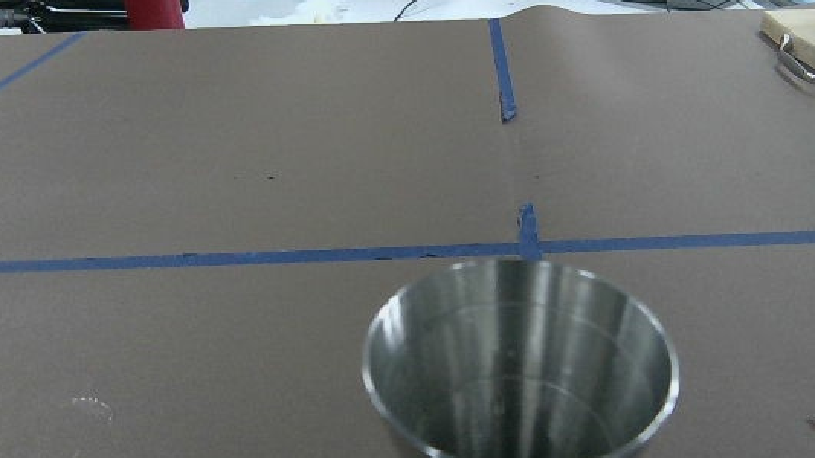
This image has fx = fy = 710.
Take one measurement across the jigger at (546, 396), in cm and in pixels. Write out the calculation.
True size ≈ 6.4 cm
Edge pixels: (368, 396), (678, 396)
Apparent size = 678 − 368 = 310 px
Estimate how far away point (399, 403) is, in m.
0.164
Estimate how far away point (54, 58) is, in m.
0.630
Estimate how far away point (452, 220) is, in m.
0.371
